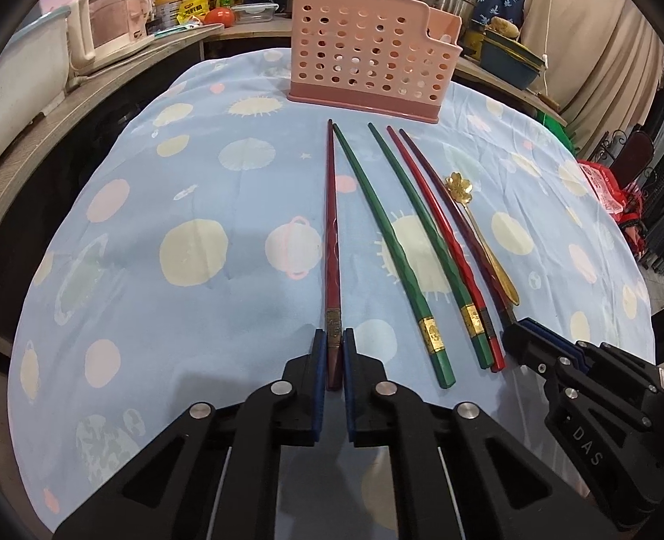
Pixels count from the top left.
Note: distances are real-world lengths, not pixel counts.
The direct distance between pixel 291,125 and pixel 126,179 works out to 166 millimeters.
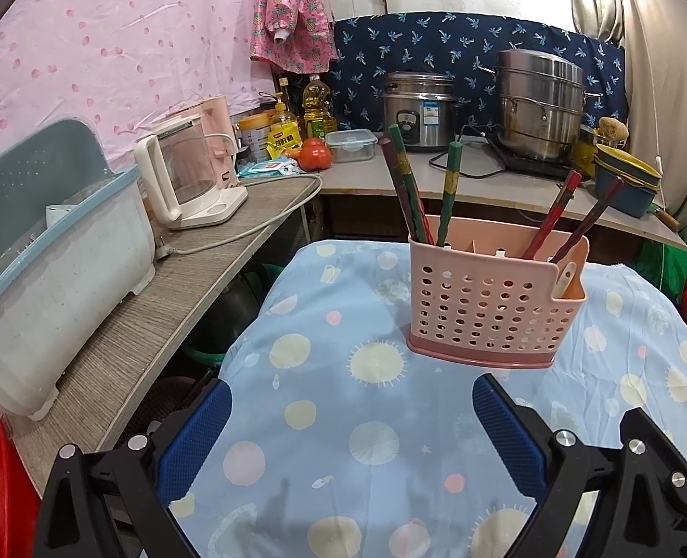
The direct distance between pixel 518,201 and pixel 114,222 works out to 744 millimeters.
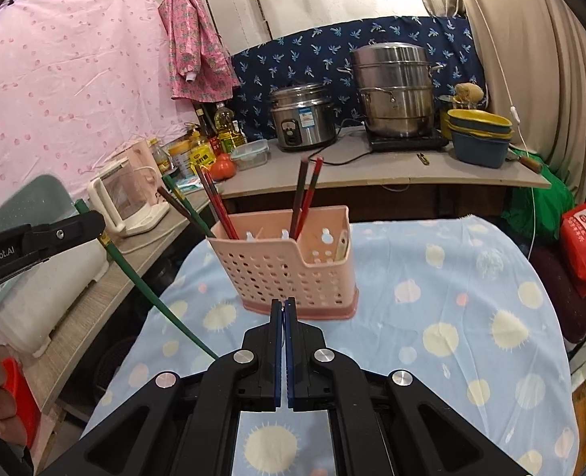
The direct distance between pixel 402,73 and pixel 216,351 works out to 853 millimeters.
